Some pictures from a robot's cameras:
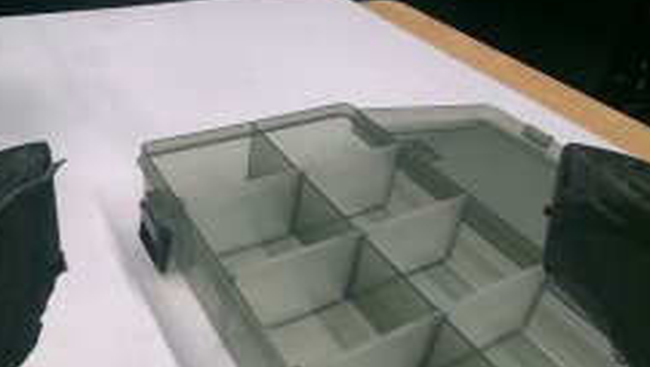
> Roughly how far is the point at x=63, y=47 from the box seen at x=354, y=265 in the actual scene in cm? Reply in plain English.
Straight-line distance, the point at x=63, y=47 to the box seen at x=354, y=265: 32.9 centimeters.
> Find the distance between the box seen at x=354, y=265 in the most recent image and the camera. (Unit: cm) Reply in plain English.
The distance between the lens and the box seen at x=354, y=265 in the most recent image is 26.4 centimeters.
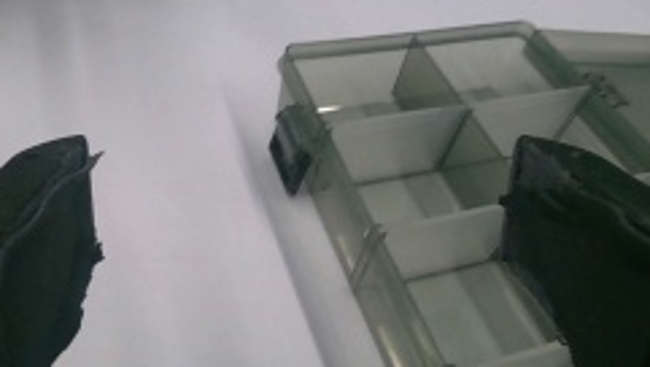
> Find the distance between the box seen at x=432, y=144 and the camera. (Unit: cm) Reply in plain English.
The distance from the camera to the box seen at x=432, y=144 is 25.9 centimeters.
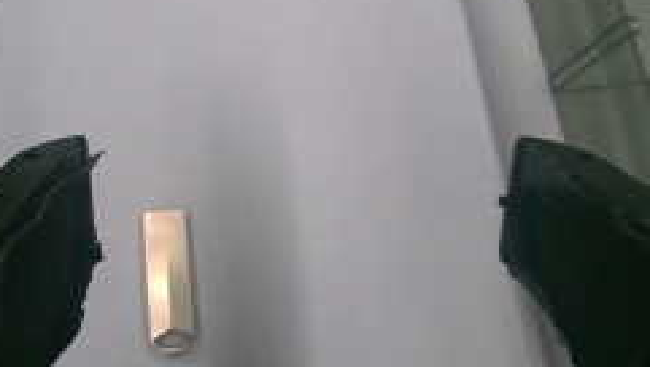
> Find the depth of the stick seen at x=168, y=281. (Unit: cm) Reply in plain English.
The range from the camera to the stick seen at x=168, y=281 is 16.0 centimeters.
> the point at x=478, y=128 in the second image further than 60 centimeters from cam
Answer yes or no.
No.
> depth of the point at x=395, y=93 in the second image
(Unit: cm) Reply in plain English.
Seen from the camera, the point at x=395, y=93 in the second image lies at a depth of 29.5 centimeters.
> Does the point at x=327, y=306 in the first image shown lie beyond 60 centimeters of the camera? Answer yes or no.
No.
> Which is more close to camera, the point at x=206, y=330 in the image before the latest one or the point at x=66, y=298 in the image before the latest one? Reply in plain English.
Out of the point at x=206, y=330 in the image before the latest one and the point at x=66, y=298 in the image before the latest one, closest to the camera is the point at x=66, y=298 in the image before the latest one.
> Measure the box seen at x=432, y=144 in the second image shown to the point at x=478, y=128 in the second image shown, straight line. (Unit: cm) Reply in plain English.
The real-world distance between the box seen at x=432, y=144 in the second image shown and the point at x=478, y=128 in the second image shown is approximately 2.3 centimeters.
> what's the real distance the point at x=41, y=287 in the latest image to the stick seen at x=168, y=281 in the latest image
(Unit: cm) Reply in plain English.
Measured point to point, the point at x=41, y=287 in the latest image and the stick seen at x=168, y=281 in the latest image are 8.9 centimeters apart.
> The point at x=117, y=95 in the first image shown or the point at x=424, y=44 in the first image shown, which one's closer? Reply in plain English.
Depth-wise, of the point at x=424, y=44 in the first image shown and the point at x=117, y=95 in the first image shown, the nearer is the point at x=117, y=95 in the first image shown.
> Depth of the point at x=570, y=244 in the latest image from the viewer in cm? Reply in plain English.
In camera coordinates, the point at x=570, y=244 in the latest image has a depth of 8.6 centimeters.
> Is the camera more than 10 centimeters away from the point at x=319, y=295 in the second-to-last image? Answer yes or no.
Yes.
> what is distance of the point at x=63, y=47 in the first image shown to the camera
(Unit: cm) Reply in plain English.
The point at x=63, y=47 in the first image shown appears at a camera distance of 45.2 centimeters.
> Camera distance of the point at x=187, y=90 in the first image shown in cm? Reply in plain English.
The camera sees the point at x=187, y=90 in the first image shown at a depth of 42.4 centimeters.
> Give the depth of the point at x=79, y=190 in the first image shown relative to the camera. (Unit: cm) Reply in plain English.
Looking through the camera, the point at x=79, y=190 in the first image shown is about 31.2 centimeters away.
